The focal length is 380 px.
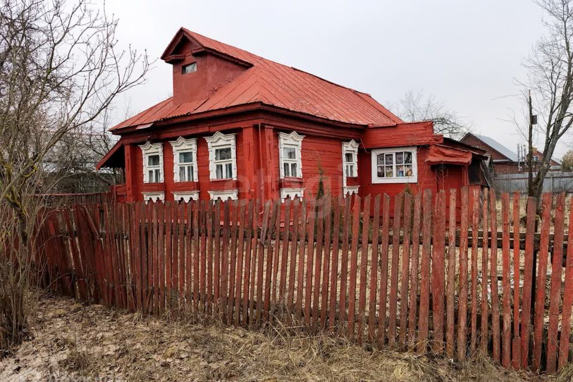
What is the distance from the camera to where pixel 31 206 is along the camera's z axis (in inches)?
194

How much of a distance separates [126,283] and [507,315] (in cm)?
470

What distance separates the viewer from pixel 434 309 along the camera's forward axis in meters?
3.52

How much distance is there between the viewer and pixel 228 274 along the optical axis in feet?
15.6

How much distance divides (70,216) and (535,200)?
6.08m

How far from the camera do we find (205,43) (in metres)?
12.1

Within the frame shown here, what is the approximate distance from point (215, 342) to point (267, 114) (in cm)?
703

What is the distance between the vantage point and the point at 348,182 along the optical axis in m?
13.5

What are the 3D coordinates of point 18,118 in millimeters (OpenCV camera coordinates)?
(-2962, -801, 4180)

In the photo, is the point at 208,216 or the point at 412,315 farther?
the point at 208,216

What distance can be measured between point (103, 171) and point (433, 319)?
83.4ft

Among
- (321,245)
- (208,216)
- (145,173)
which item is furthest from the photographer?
(145,173)

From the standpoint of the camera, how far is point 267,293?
4344 millimetres

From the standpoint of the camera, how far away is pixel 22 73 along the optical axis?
4.53 meters

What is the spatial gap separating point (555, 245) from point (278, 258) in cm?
269

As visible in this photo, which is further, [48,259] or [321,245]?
[48,259]

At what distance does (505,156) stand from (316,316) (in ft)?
159

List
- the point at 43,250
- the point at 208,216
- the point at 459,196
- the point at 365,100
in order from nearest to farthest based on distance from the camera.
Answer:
the point at 208,216 → the point at 43,250 → the point at 459,196 → the point at 365,100

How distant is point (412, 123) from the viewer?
1284 cm

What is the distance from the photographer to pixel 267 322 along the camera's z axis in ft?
14.0

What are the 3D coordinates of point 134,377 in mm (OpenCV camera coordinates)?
(-1396, 1715, 3480)

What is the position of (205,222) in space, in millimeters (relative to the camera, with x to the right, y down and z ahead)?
(-1047, 403, 4867)
